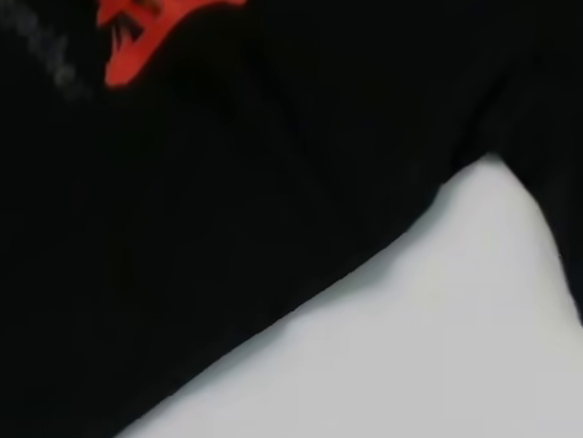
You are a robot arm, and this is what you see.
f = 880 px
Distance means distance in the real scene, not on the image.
**Question:** How far is the point at (282, 35) located from the point at (474, 38)?
**Answer:** 6.9 cm

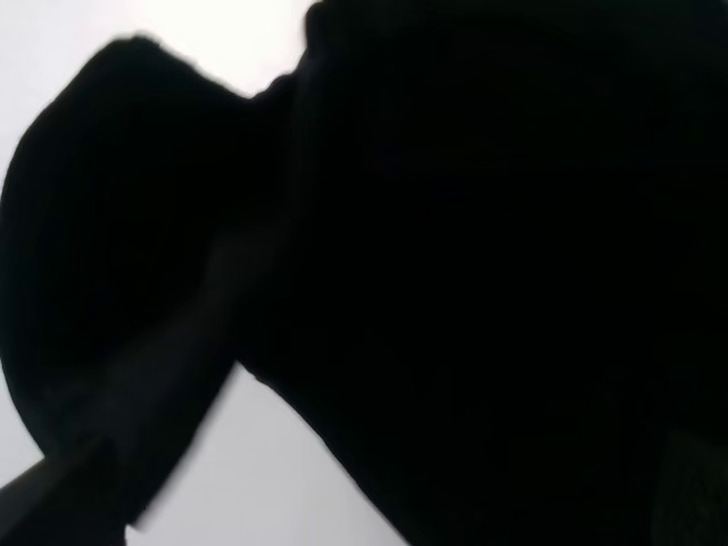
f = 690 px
**Question:** How far is the point at (32, 46) located from the point at (257, 19)?
**Answer:** 14.0 cm

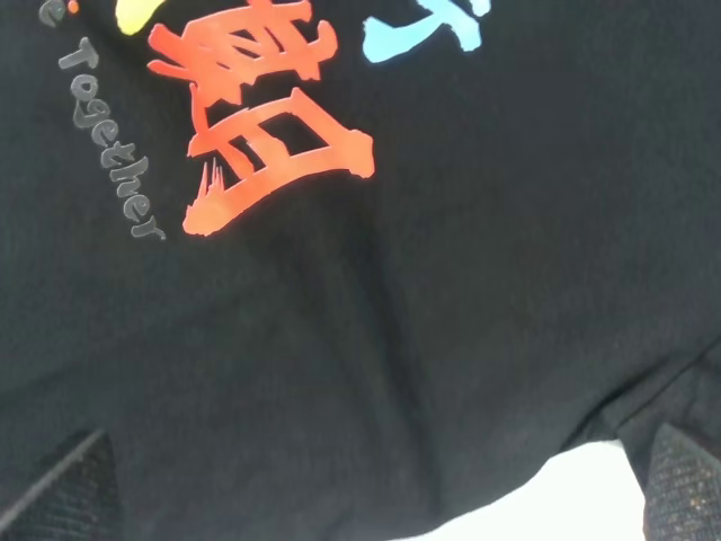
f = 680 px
**Question:** How far is the point at (125, 446) located from the point at (679, 85)?
**Answer:** 20.6 cm

